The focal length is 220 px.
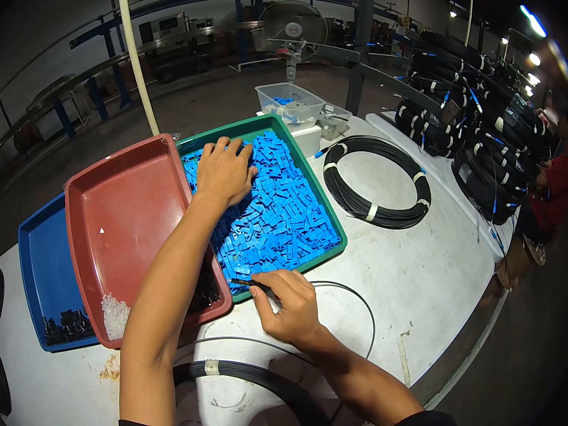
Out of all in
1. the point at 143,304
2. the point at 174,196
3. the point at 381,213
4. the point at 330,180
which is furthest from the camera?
the point at 330,180

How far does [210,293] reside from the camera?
33.4 cm

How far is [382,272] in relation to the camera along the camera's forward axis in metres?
0.383

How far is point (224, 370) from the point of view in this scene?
0.802 ft

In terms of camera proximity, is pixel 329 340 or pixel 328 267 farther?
pixel 328 267

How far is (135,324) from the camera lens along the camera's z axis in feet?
0.544

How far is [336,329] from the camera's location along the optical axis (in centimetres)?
32.3

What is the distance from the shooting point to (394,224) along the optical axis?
43.2cm

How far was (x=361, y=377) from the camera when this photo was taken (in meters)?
0.222

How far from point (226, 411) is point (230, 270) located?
245 millimetres

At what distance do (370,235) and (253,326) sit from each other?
29.1 cm

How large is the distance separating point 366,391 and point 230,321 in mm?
244

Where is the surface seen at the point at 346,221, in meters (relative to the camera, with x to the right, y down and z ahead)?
(0.134, 0.017, 0.459)

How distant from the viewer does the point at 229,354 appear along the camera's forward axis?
0.939 ft

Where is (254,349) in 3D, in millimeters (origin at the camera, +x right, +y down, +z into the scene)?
(-42, 217, 296)

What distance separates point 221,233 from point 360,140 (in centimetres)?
45.7

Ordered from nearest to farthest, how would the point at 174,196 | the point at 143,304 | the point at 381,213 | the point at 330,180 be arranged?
the point at 143,304, the point at 174,196, the point at 381,213, the point at 330,180

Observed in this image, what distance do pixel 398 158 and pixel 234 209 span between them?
1.584 feet

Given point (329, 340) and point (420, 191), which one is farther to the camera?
point (420, 191)

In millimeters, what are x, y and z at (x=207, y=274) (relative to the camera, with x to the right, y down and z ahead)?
(-126, 103, 338)

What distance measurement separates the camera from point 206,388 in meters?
0.244

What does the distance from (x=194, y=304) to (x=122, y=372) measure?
18.2 cm

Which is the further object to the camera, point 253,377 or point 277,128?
point 277,128
